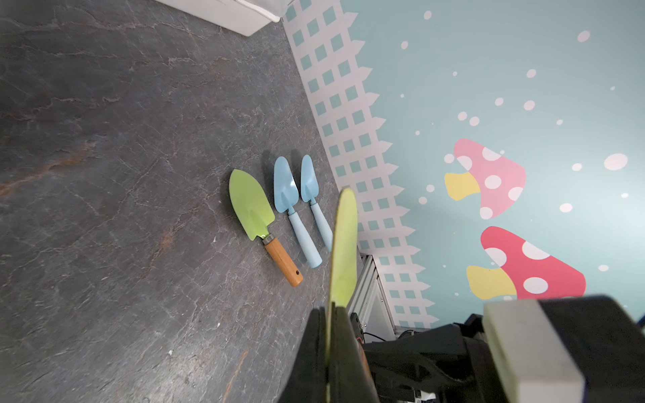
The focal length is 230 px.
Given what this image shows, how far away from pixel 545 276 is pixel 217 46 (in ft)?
2.754

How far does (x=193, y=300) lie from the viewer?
0.833ft

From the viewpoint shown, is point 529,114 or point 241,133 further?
point 529,114

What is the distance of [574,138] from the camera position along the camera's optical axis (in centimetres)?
45.0

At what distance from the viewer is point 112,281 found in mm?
200

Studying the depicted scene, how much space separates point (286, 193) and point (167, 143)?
196 mm

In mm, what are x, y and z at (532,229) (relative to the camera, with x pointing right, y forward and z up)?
(488, 530, -75)

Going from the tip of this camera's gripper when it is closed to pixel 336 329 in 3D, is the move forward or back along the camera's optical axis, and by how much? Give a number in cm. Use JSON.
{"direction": "back", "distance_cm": 1.7}

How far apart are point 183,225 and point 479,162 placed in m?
0.603

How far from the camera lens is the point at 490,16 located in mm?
447

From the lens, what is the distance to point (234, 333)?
0.287 m

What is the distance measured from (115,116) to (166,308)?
0.188 metres

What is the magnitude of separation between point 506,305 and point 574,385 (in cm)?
2.9

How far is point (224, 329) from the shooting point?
0.277 meters

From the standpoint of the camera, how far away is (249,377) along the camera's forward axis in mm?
293

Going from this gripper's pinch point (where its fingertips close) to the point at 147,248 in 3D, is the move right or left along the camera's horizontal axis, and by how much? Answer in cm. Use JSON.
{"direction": "left", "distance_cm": 17.9}

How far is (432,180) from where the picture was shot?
59.0 centimetres

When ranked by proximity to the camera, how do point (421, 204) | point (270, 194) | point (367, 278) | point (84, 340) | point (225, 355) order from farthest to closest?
point (367, 278) > point (421, 204) > point (270, 194) > point (225, 355) > point (84, 340)

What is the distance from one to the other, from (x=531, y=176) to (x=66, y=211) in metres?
0.742

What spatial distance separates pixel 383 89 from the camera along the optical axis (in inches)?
22.47

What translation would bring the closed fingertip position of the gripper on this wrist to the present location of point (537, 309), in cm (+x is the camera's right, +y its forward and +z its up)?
(9.1, 0.2, 0.5)

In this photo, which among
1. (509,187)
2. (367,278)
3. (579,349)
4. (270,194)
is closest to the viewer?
(579,349)

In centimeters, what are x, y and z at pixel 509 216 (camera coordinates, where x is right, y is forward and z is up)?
(44.3, 54.2, -4.6)

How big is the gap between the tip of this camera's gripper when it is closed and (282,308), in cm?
30.4

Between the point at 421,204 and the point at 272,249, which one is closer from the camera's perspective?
the point at 272,249

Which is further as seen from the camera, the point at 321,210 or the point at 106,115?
the point at 321,210

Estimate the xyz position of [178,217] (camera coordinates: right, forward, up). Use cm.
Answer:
(-16.8, 25.7, -2.3)
